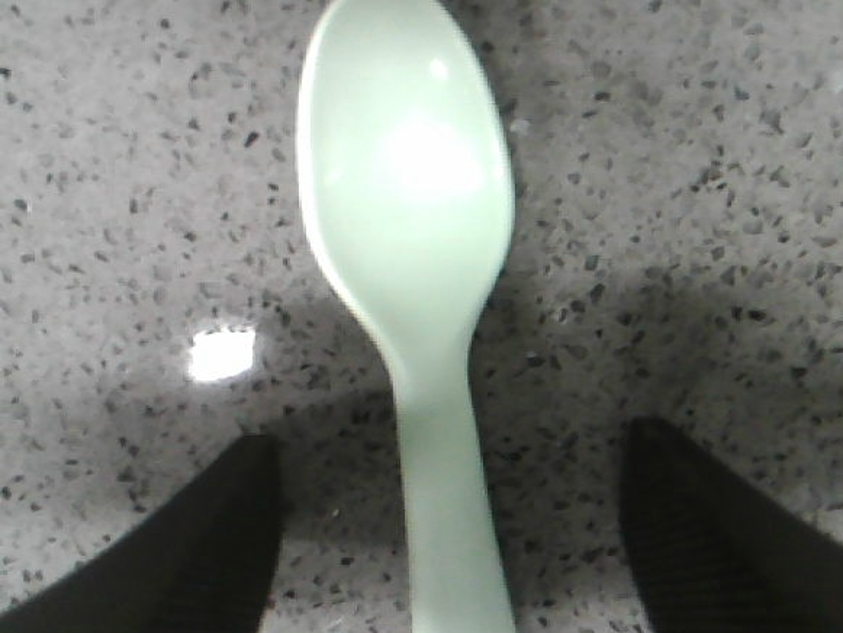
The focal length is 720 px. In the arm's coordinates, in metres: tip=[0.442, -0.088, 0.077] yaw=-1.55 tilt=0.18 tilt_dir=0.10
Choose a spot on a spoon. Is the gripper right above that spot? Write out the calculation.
Spoon: at (401, 145)
Where the gripper would land: (450, 473)
Offset right in the picture ≈ -0.009 m
Offset up in the picture ≈ 0.053 m
Picture right, in the arm's axes = (cos(yaw), sin(yaw)) = (cos(-1.55), sin(-1.55)) = (0.021, -1.000)
Picture up, in the arm's axes = (-sin(yaw), cos(yaw)) = (1.000, 0.021)
Move = offset right · picture right + offset up · picture up = -0.009 · (0.021, -1.000) + 0.053 · (1.000, 0.021) = (0.053, 0.010) m
Goal = tip + move = (0.442, -0.088) + (0.053, 0.010) = (0.495, -0.078) m
Distance to move = √(0.053² + 0.010²) = 0.054 m
Lined up (within 0.02 m)? 0.054 ≥ 0.02, so no
